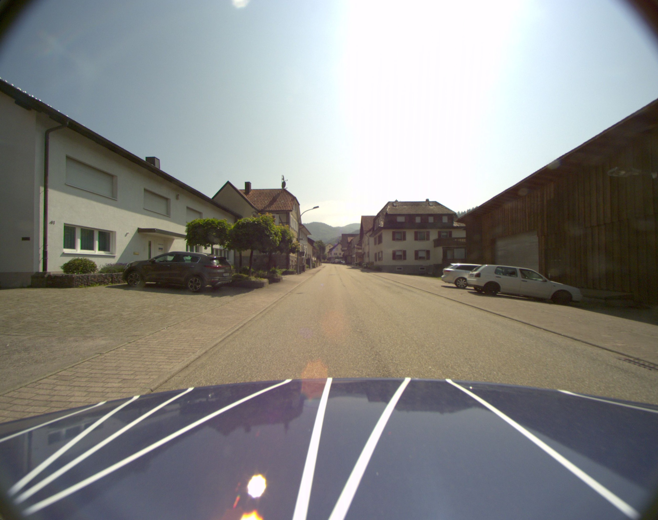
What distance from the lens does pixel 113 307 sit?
22.9 feet

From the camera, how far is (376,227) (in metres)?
42.3

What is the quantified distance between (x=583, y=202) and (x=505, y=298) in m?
6.35

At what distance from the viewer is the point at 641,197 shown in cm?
877

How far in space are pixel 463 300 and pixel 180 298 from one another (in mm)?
11159

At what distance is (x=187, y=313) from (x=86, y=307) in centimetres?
293

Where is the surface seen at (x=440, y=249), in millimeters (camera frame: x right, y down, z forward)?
(16249, -1964, 34141)

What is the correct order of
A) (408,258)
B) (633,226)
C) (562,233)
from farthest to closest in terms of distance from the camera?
1. (408,258)
2. (562,233)
3. (633,226)

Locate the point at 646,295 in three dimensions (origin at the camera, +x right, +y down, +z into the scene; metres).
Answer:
(11.90, 1.22, 8.70)

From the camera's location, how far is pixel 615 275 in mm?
9849

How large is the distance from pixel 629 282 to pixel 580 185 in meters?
5.09

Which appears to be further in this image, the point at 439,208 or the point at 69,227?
the point at 439,208

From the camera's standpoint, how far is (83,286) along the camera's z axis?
895cm

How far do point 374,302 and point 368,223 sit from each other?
148ft

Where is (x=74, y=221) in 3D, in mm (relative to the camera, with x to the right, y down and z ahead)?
(-11001, -1751, 9952)

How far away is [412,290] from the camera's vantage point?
13250mm

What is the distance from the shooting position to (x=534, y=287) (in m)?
9.70

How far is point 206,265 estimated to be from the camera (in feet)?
31.3

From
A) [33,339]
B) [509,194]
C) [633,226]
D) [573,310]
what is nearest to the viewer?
[33,339]

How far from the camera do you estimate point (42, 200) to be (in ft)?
28.9

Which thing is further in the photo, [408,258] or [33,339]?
[408,258]

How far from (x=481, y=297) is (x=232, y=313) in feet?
32.8

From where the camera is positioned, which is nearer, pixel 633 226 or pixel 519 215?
pixel 633 226
